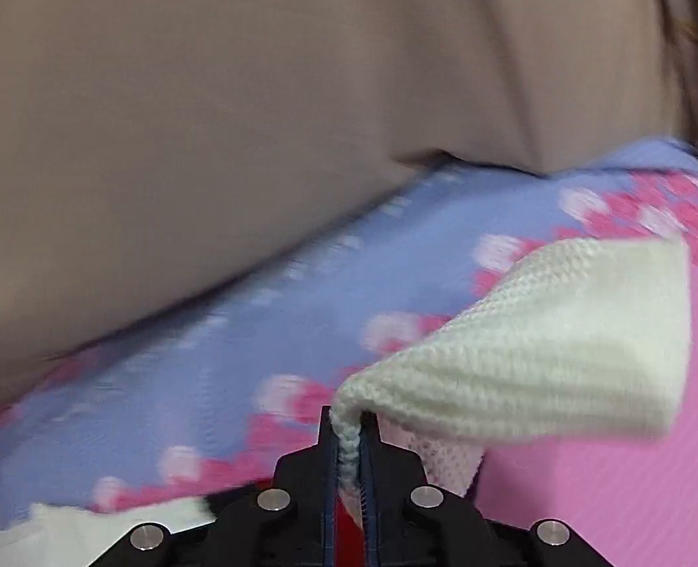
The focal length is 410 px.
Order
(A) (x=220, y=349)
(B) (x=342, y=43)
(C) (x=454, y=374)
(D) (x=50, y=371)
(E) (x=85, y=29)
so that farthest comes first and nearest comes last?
(D) (x=50, y=371), (A) (x=220, y=349), (B) (x=342, y=43), (E) (x=85, y=29), (C) (x=454, y=374)

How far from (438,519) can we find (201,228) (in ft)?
1.068

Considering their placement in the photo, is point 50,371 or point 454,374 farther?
point 50,371

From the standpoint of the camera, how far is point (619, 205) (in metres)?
0.273

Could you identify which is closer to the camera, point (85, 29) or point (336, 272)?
point (85, 29)

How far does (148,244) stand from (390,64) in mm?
259

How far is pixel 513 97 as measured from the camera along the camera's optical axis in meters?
0.322

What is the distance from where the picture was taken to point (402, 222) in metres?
0.349

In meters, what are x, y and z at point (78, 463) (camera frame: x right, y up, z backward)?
(-0.266, -0.170, -0.307)

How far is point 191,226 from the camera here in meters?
0.336

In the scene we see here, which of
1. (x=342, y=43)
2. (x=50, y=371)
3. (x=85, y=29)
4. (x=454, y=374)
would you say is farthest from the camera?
(x=50, y=371)

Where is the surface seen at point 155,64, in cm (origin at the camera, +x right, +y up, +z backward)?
(-13.4, 15.7, -23.5)

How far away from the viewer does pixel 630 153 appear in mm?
296

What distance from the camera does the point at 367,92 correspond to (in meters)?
0.318

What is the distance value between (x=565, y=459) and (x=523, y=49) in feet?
1.042

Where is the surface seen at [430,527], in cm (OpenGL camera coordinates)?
(1.6, -4.6, -6.7)

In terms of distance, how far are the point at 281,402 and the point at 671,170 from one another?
38.3cm

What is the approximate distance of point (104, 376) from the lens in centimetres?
37.8

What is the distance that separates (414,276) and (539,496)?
18.4 centimetres

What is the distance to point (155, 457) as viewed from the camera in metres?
0.283

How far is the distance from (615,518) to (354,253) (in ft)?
0.909

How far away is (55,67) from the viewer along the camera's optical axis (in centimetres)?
20.3
